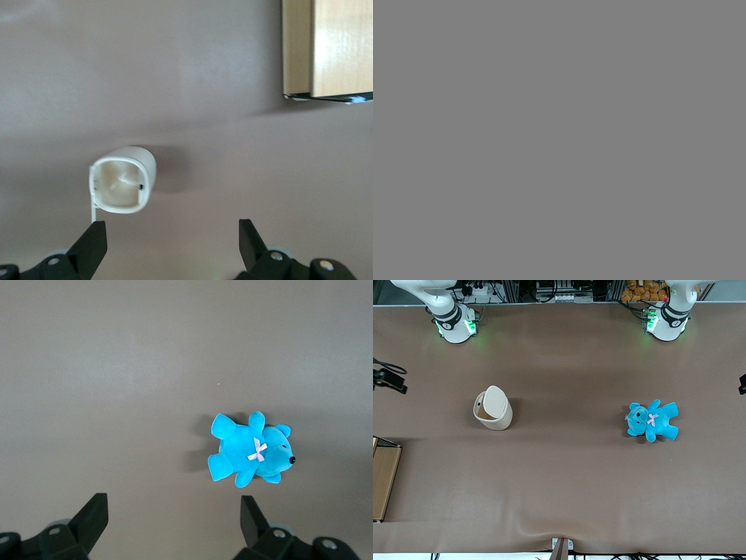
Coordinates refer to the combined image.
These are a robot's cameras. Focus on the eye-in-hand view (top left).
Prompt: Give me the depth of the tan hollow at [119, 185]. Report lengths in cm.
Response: 59.0 centimetres

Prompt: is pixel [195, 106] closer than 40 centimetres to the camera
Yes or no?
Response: no

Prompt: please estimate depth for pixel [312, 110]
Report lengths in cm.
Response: 57.2 centimetres

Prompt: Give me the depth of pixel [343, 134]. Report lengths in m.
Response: 0.582 metres

